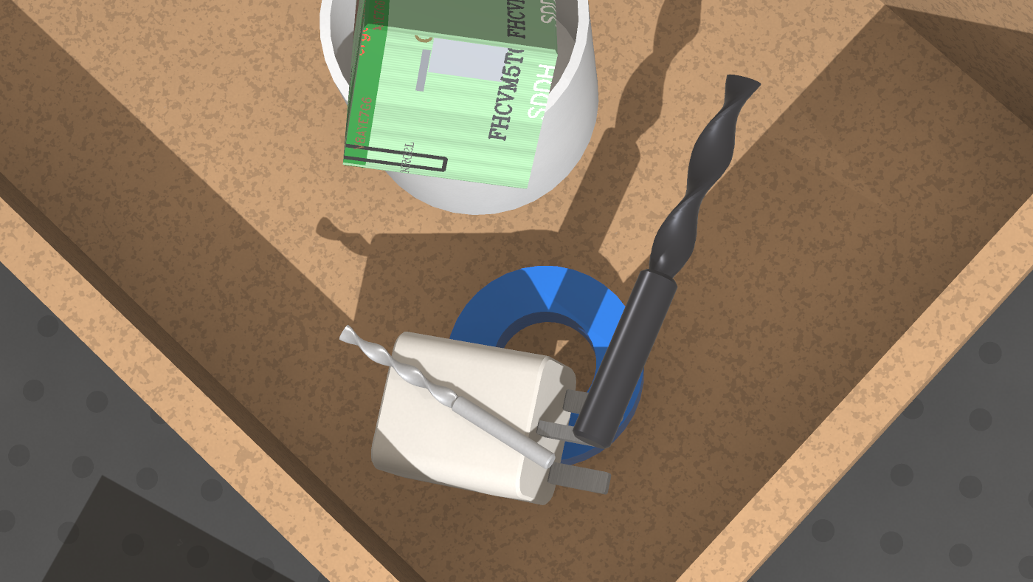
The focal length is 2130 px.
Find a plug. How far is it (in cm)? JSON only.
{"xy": [462, 445], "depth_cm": 61.2}
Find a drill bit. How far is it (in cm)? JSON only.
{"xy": [455, 402], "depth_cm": 61.0}
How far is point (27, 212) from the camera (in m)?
0.621
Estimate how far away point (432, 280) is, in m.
0.681
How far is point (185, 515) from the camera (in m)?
0.676
